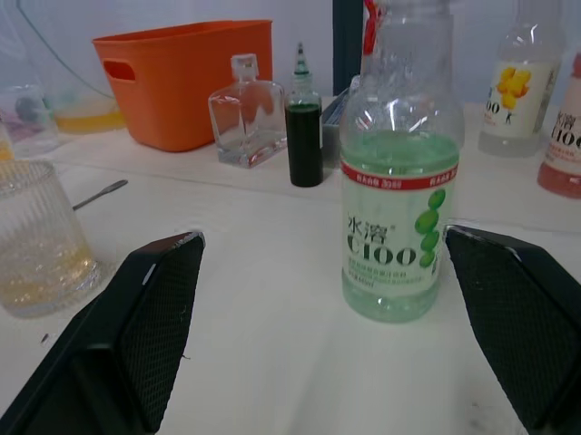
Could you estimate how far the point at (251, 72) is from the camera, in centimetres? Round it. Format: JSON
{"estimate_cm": 42}
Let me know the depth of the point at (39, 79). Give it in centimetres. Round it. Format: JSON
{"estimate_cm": 60}
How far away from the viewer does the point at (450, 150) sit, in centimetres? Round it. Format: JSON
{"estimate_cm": 18}
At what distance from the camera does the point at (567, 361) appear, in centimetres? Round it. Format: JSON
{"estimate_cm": 6}
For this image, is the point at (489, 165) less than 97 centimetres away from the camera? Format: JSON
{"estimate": true}
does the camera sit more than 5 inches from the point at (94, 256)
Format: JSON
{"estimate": true}
